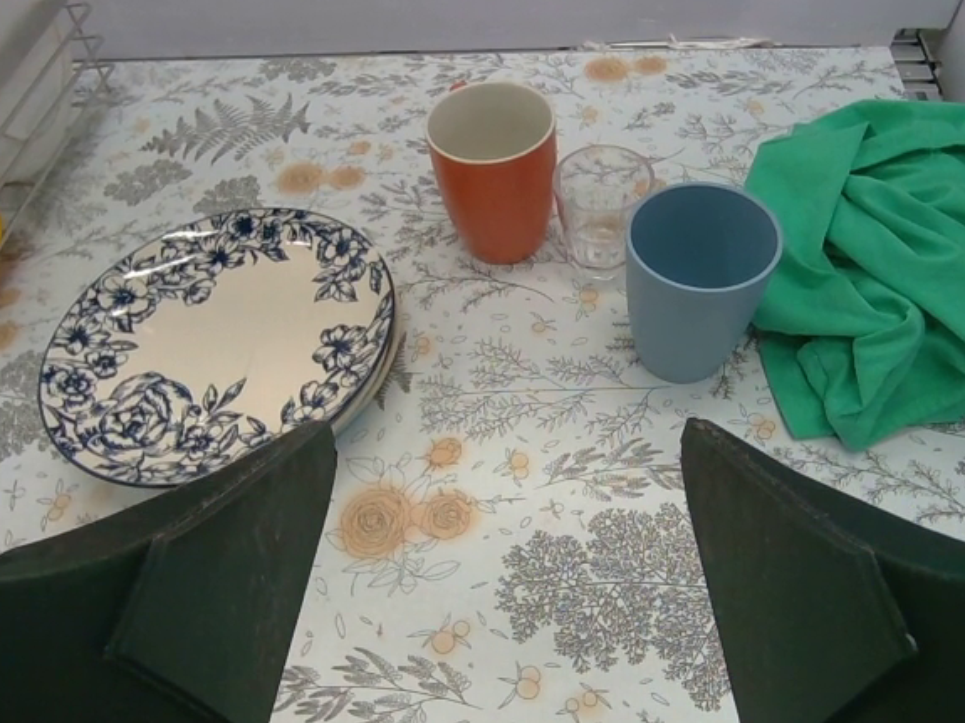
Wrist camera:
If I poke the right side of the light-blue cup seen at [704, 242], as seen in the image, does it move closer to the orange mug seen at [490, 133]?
Yes
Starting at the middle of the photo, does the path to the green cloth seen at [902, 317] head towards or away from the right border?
Towards
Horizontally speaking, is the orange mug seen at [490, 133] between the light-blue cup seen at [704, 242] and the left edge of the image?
Yes
